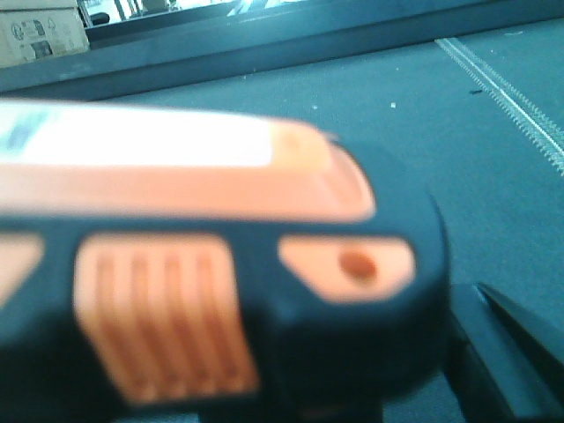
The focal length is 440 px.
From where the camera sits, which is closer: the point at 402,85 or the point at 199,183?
the point at 199,183

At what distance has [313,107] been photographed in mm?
534

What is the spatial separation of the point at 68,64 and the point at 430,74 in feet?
1.86

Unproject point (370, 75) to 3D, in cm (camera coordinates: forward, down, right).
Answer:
(58.9, -16.3, 11.9)

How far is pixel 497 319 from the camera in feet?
0.28

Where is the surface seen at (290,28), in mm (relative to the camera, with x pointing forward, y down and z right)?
(664, -254, 12)

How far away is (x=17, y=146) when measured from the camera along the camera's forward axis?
6.5cm

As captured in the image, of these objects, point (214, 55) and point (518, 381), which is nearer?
point (518, 381)

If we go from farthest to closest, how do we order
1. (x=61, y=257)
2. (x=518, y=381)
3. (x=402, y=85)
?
(x=402, y=85)
(x=518, y=381)
(x=61, y=257)

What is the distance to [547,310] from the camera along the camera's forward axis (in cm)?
23.7

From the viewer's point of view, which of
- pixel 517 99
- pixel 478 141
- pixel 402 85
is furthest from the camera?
pixel 402 85

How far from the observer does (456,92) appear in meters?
0.49

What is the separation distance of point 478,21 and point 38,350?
28.46 inches

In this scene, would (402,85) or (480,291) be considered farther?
(402,85)

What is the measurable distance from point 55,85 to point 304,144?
79.6 cm

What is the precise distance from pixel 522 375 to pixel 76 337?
70 millimetres

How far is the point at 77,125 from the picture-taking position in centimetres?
7.1

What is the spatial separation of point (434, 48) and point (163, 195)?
0.65 metres

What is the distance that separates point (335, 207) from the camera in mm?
64

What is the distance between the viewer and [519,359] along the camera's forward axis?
7.7 cm

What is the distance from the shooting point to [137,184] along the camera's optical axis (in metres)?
0.06

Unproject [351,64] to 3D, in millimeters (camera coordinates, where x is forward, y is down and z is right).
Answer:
(645, -194, 101)

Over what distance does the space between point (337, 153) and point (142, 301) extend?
3.9cm
